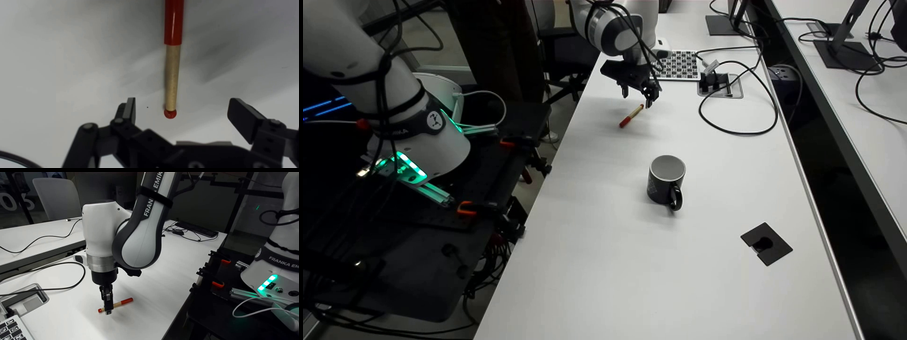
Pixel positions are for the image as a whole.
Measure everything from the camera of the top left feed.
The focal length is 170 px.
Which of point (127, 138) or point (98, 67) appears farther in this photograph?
point (98, 67)

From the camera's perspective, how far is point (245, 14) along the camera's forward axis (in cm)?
16.1

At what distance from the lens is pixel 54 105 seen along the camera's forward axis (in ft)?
0.630

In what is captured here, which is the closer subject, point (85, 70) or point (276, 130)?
point (276, 130)

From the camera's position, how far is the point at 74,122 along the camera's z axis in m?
0.202

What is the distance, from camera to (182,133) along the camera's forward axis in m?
0.217

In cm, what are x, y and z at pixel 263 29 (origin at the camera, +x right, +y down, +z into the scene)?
(11.1, -5.4, 16.7)

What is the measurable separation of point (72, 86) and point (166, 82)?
0.328 feet

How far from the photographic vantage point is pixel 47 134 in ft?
0.680

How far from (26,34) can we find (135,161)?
0.499ft

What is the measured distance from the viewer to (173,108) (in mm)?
193

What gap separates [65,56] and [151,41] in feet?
0.283

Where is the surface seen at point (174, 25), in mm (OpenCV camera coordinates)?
(22, -51, 150)

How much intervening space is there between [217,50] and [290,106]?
123 mm

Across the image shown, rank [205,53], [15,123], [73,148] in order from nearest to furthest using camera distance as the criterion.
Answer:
[73,148] < [205,53] < [15,123]

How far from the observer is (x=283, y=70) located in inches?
7.35

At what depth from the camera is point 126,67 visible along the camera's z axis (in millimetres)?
177
